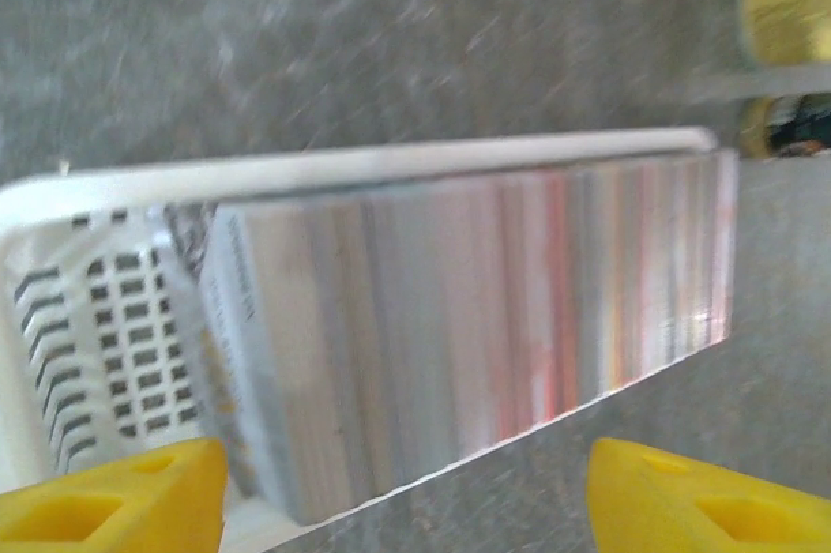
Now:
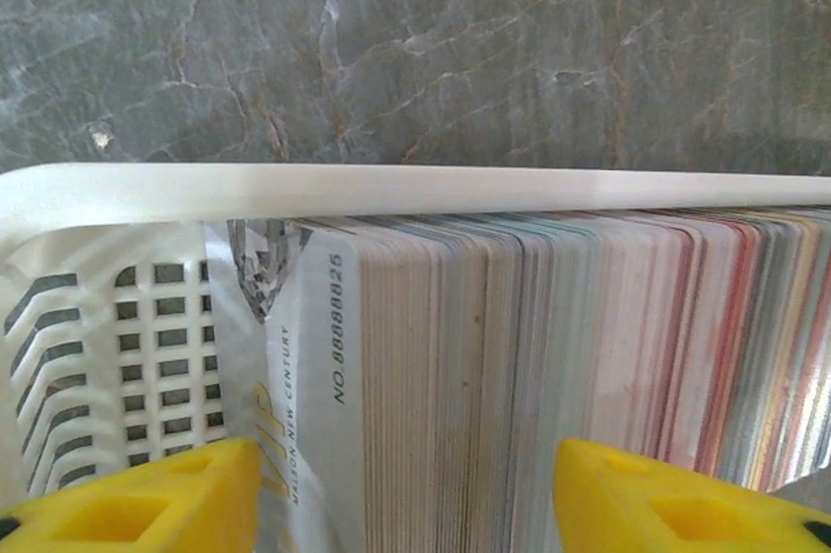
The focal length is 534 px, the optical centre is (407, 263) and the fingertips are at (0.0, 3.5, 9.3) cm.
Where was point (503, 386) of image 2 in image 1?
[369, 300]
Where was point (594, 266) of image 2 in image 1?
[426, 211]
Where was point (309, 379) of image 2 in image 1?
[232, 312]
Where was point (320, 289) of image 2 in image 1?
[227, 245]
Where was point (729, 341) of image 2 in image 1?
[559, 258]
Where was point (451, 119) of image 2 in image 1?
[334, 122]
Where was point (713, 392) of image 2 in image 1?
[555, 298]
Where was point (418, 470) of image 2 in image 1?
[315, 363]
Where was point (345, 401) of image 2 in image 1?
[255, 319]
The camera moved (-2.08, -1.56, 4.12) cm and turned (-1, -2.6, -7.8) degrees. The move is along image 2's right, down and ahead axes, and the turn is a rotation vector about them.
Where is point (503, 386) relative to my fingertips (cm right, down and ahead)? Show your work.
Same point in image 1: (369, 300)
Lens distortion: small
With the camera's turn undone = (369, 300) rotated by (1, 2.6, 7.8) degrees = (389, 287)
Disparity in x = 389 - 503 = -114 px
Pixels from centre = 389 - 407 = -18 px
Depth = (focal length * move right - pixels from centre * move ahead) / disparity = (534 * (-2.08) - (-18) * 4.12) / (-114) = (-1110.72 - (-74.16)) / (-114) = -1036.56 / (-114) = 9.1 cm
Right of the camera = (x - centre x) * depth / focal length = (503 - 407) * 9.1 / 534 = 1.6 cm
Down from the camera = (y - centre y) * depth / focal length = (386 - 263) * 9.1 / 534 = 2.1 cm
Offset = (right, down, depth) - fingertips = (1.6, 2.1, 9.1) - (0.0, 3.5, 9.3) = (1.6, -1.4, -0.2) cm
Would closing now pinch that exact spot? maybe
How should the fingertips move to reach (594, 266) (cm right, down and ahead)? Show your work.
Same point in image 1: (426, 211)
Lens distortion: small
With the camera's turn undone = (426, 211) rotated by (1, 2.6, 7.8) degrees = (458, 206)
Disparity in x = 458 - 594 = -136 px
Pixels from centre = 458 - 407 = 51 px
Depth = (focal length * move right - pixels from centre * move ahead) / disparity = (534 * (-2.08) - 51 * 4.12) / (-136) = (-1110.72 - 210.12) / (-136) = -1320.84 / (-136) = 9.7 cm
Right of the camera = (x - centre x) * depth / focal length = (594 - 407) * 9.7 / 534 = 3.4 cm
Down from the camera = (y - centre y) * depth / focal length = (266 - 263) * 9.7 / 534 = 0.1 cm
Offset = (right, down, depth) - fingertips = (3.4, 0.1, 9.7) - (0.0, 3.5, 9.3) = (3.4, -3.4, 0.4) cm
Would closing now pinch that exact spot? no
